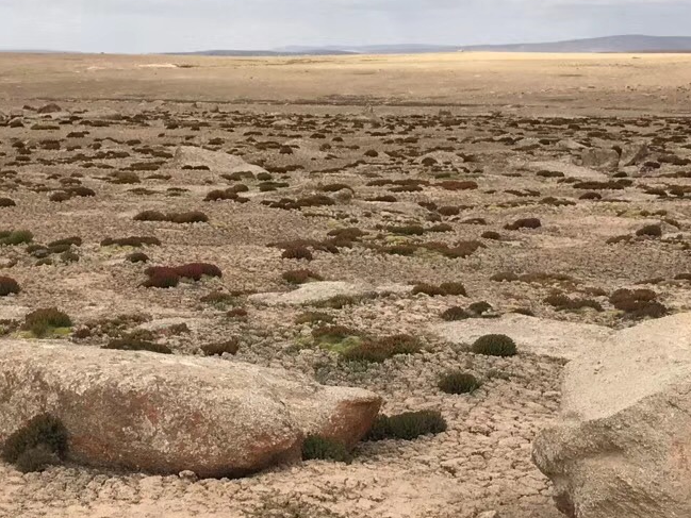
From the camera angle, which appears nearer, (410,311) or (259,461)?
(259,461)

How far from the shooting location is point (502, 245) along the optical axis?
3515 centimetres

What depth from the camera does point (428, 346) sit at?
21031 millimetres

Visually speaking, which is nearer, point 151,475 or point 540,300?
point 151,475

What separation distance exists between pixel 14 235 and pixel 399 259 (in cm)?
1209

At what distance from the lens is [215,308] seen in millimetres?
24532

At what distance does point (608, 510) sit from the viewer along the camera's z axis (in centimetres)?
1129

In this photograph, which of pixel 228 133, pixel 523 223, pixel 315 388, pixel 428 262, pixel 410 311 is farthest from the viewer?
pixel 228 133

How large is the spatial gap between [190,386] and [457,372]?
6156 mm

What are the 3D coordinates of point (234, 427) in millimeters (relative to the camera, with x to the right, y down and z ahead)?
(-1476, 2253, 13970)

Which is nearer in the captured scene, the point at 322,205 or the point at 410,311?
the point at 410,311

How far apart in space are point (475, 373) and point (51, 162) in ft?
138

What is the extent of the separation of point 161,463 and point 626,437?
19.9 ft

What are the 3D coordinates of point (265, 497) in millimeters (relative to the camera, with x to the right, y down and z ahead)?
(-1008, 3047, 13272)

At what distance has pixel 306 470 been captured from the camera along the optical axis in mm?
14186

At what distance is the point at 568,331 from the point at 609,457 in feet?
36.7

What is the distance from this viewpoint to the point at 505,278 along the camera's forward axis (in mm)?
29149

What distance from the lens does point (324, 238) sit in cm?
3539

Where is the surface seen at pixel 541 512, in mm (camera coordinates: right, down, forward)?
(2393, 3111, 13066)

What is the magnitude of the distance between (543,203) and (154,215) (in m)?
16.6

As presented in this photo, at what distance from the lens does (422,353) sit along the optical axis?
20.4 metres

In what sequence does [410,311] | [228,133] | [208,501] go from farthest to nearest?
[228,133], [410,311], [208,501]

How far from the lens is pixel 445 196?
153ft
